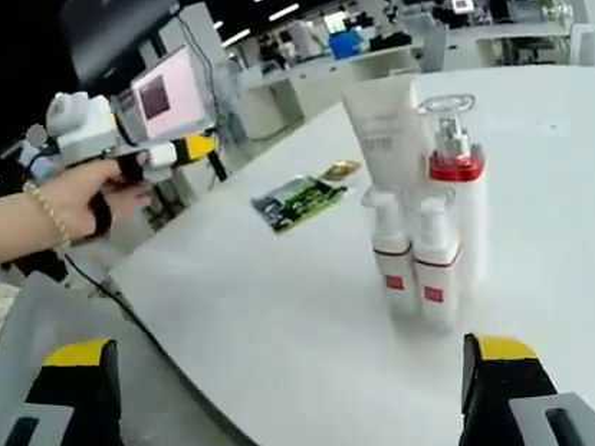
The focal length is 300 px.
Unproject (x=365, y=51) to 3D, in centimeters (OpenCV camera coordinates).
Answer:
(63.7, -156.5, 242.5)

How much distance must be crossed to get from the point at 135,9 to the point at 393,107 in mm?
734

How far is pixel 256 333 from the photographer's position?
302mm

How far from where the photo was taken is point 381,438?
16.9cm

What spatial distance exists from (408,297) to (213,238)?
1.249ft

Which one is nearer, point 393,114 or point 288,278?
point 393,114

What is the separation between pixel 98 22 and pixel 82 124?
72.7 centimetres

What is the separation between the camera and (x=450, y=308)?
0.650ft

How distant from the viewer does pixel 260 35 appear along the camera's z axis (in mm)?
4668

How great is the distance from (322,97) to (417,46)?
3.601 feet

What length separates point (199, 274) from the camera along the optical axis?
0.438m

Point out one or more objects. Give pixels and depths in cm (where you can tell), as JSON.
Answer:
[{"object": "tall white tube", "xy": [383, 137], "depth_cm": 21.0}, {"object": "pump bottle", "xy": [456, 203]}, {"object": "green-printed flat packet", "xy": [299, 200], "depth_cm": 50.5}]

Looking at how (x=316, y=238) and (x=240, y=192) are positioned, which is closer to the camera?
(x=316, y=238)

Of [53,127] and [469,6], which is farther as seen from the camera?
[469,6]

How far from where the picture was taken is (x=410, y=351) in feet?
0.721

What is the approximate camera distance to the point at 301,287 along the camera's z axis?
33.7 centimetres

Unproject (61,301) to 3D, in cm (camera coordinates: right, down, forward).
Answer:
(-27.5, 9.6, 27.0)

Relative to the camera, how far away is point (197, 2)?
3832 mm
